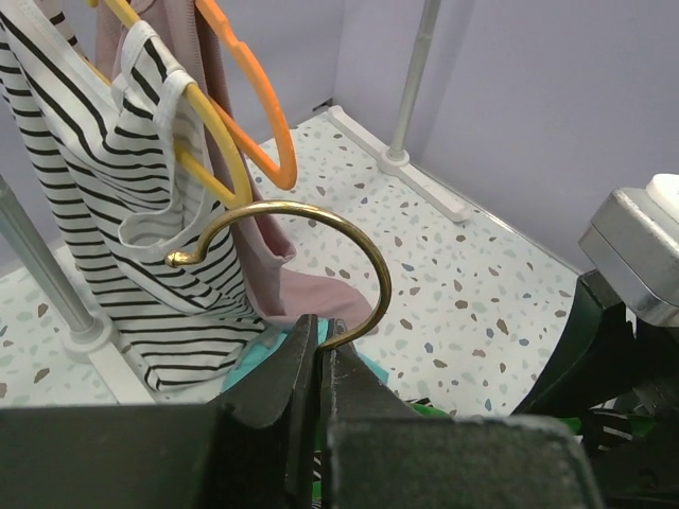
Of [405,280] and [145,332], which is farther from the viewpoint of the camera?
[405,280]

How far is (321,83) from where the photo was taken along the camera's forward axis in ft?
2.872

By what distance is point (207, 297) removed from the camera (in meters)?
0.362

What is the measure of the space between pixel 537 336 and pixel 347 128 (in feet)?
1.718

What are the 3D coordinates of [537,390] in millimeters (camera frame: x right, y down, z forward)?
(102, 71, 220)

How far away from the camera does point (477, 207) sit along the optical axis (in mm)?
775

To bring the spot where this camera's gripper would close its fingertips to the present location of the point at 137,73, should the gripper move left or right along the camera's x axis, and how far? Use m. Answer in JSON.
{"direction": "left", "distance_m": 0.102}

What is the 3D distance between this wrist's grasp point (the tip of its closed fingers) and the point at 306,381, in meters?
0.060

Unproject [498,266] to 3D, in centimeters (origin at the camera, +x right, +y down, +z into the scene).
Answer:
(25.2, 1.5, 68.4)

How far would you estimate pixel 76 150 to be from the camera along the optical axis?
11.22 inches

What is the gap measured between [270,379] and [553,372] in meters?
0.178

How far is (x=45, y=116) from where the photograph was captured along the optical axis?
0.295 m

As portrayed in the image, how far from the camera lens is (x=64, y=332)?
49.1 centimetres

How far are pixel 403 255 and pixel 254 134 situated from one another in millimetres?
386

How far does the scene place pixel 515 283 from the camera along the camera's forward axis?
0.668 meters

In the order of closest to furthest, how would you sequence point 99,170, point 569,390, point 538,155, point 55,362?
point 569,390
point 99,170
point 55,362
point 538,155

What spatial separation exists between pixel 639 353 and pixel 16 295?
66.9 centimetres

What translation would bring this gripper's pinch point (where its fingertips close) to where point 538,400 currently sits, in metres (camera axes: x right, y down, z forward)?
(0.110, 0.051, 0.070)

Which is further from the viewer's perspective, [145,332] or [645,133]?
[645,133]

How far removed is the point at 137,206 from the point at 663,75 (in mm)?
632

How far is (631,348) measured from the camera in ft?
0.620

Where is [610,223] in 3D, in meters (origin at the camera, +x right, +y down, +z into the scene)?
(0.087, -0.011, 0.135)

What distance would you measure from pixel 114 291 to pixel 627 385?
53.1 cm

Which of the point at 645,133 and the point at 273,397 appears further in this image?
the point at 645,133

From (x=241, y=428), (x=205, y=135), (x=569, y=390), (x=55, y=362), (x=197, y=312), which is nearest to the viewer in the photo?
(x=241, y=428)

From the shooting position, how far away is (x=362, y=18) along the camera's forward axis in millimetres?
783

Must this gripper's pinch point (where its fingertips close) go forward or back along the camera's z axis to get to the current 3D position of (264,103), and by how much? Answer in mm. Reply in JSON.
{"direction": "forward", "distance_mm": 49}
